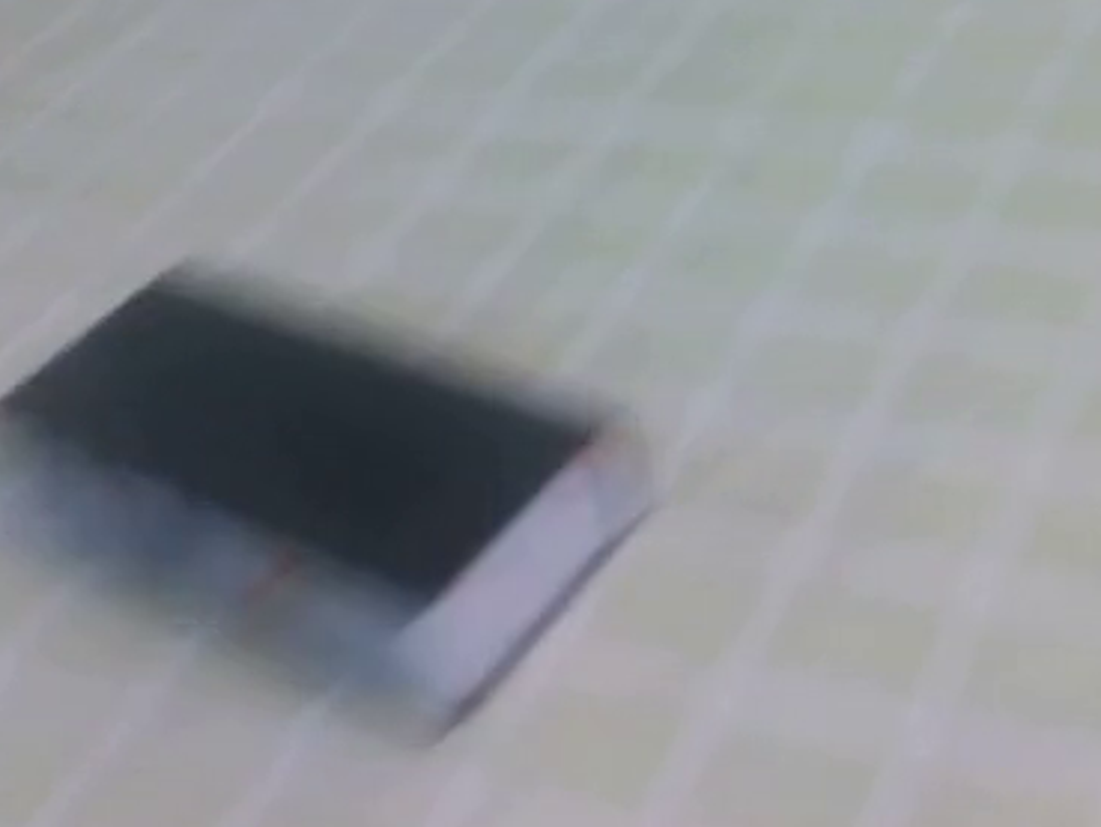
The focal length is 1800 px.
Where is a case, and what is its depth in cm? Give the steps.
Location: (323, 464)
Edge pixels: (223, 634), (373, 342)
Apparent span = sqrt((373 - 223)**2 + (634 - 342)**2) = 328 px
True span ~ 8.3 cm
Depth = focal length * true span / apparent span = 1800 * 8.3 / 328 = 45.5 cm
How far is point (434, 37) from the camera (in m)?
0.710
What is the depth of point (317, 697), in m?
0.457
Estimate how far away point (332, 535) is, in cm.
44.1
